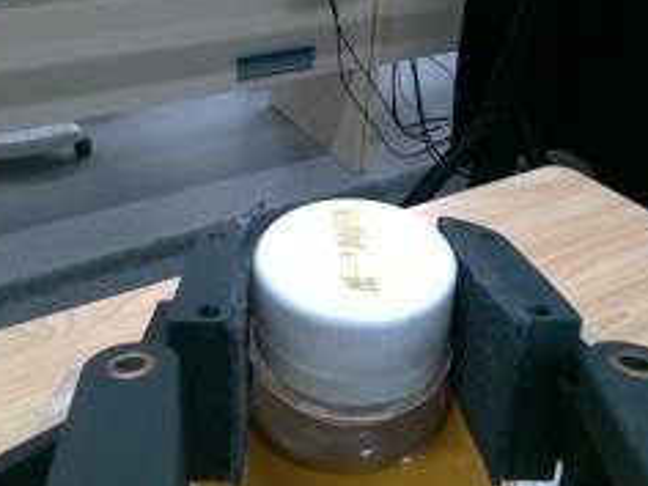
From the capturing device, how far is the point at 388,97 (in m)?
1.762

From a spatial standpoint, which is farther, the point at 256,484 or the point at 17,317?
the point at 17,317

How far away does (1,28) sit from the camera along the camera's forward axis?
1116 millimetres

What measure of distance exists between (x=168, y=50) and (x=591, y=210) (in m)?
1.042

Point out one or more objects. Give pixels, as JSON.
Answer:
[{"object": "white screw cap", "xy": [355, 281]}]

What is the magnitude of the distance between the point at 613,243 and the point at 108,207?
4.402ft

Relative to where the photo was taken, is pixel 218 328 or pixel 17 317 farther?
pixel 17 317

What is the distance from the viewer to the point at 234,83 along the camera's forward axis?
4.720 feet

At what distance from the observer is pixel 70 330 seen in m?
0.394

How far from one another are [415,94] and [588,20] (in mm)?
545

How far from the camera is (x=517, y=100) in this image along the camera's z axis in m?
1.420

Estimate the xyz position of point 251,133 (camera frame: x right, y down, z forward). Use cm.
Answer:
(-24.4, -36.4, 196.1)

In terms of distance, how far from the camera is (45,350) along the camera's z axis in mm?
379

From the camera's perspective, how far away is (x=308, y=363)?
76 mm

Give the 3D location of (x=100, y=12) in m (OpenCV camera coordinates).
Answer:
(-0.463, -0.477, 1.191)

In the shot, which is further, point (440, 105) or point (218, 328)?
point (440, 105)

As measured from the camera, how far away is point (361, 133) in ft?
5.605

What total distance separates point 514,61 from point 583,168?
391 millimetres
